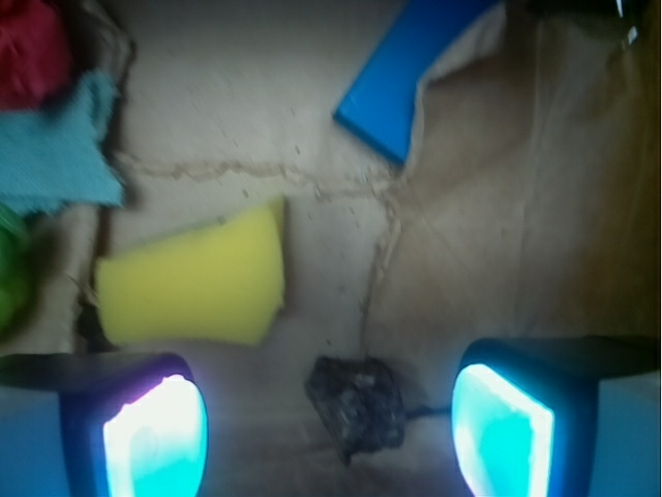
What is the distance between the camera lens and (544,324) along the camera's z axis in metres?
0.13

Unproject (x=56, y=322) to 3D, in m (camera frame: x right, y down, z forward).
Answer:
(-0.094, 0.025, 0.117)

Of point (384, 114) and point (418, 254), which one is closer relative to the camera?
point (384, 114)

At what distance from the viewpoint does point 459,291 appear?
0.13 meters

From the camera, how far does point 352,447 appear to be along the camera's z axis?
0.376ft

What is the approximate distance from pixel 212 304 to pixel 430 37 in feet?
0.34

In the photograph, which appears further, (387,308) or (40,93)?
(387,308)

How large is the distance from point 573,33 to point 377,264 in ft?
0.34

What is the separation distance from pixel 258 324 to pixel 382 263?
0.05 metres

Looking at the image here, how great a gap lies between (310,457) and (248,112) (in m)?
0.13

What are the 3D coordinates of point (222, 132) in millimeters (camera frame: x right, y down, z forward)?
(-33, -43, 122)

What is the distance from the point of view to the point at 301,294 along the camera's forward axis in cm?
13.5

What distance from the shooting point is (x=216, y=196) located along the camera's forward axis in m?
0.12

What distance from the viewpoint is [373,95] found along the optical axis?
105 mm

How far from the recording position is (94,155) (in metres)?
0.10

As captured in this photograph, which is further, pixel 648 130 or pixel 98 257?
pixel 98 257

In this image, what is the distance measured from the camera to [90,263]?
0.379 feet

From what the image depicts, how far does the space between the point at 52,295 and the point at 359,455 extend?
0.421 feet

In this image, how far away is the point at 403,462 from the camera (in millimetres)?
125

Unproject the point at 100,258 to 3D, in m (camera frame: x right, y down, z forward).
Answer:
(-0.079, 0.002, 0.122)

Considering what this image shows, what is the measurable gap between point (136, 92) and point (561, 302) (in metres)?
0.17
